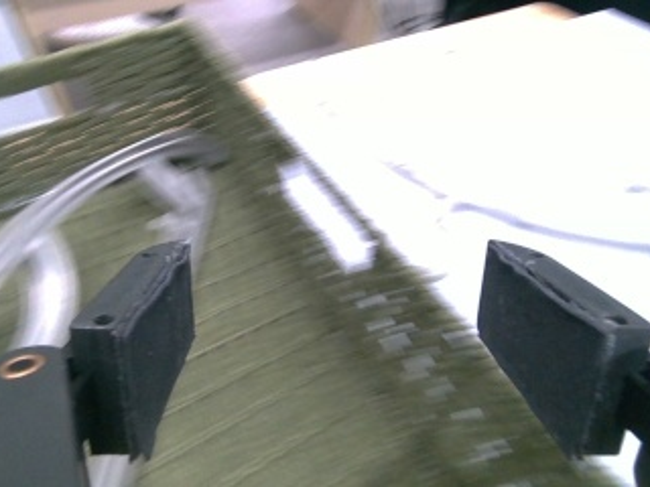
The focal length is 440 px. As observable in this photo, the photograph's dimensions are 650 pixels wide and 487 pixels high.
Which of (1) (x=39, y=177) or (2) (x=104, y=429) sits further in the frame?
(1) (x=39, y=177)

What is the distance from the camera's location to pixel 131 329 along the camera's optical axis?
0.219 ft

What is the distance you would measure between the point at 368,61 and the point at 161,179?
1.120ft

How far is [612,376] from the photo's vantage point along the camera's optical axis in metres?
0.071

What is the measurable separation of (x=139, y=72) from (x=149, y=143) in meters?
0.051

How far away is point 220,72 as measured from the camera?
0.937 feet

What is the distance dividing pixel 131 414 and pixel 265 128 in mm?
209

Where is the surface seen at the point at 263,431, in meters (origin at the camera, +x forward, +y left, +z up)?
(0.238, 0.034, -0.102)

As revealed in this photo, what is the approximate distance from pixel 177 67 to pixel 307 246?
17.8 cm

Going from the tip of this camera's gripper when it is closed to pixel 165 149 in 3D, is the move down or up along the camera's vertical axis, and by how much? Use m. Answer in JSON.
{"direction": "up", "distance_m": 0.079}

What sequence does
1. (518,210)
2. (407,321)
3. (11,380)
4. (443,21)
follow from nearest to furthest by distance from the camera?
(11,380) < (407,321) < (518,210) < (443,21)

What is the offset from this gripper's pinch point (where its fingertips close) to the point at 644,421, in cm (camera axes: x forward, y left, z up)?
(-4.5, -4.6, -1.9)

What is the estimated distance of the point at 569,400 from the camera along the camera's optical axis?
0.077m

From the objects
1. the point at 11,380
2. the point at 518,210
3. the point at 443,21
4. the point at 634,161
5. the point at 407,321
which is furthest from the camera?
the point at 443,21

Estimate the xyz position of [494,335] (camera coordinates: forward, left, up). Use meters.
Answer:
(0.099, -0.037, -0.020)

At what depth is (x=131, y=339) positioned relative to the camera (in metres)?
0.066

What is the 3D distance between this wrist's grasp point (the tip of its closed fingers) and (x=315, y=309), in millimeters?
178

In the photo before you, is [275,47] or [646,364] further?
[275,47]

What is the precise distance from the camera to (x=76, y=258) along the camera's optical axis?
0.299 meters

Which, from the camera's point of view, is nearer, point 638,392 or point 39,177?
point 638,392

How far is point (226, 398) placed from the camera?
0.814 ft

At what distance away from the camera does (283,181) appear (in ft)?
0.862

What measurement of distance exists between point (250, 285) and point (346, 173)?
14.8 centimetres

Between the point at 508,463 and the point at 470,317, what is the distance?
0.139m

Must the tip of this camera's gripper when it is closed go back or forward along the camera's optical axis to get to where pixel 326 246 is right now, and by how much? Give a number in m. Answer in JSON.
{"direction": "forward", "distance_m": 0.127}

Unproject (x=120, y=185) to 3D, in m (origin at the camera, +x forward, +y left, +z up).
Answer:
(0.351, 0.168, 0.048)

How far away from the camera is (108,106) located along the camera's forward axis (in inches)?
12.47
